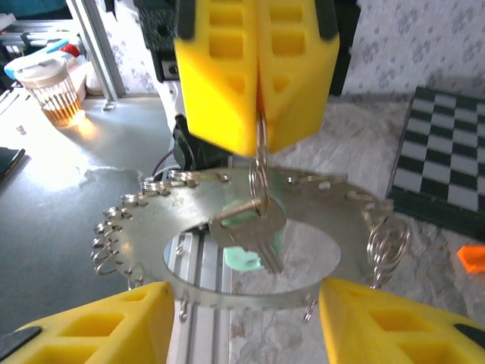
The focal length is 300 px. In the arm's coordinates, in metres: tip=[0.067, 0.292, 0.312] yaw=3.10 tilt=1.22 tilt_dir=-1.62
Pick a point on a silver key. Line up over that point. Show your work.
Silver key: pixel (244, 228)
Going straight down, the gripper lands: below the image
Offset right in the image ≈ 0.000 m
Offset up in the image ≈ 0.021 m
Image right, in the arm's axes = (cos(yaw), sin(yaw)) = (cos(3.10), sin(3.10)) = (-0.999, 0.042)
Image up, in the arm's axes = (-sin(yaw), cos(yaw)) = (-0.042, -0.999)
Move = offset right · image right + offset up · image up = 0.000 · (-0.999, 0.042) + 0.021 · (-0.042, -0.999) = (-0.001, -0.021) m
New position = tip + move = (0.067, 0.292) + (-0.001, -0.021) = (0.066, 0.271) m
Distance to move = √((-0.001)² + (-0.021)²) = 0.021 m
Lined up before moving (within 0.02 m)? 0.021 ≥ 0.02, so no
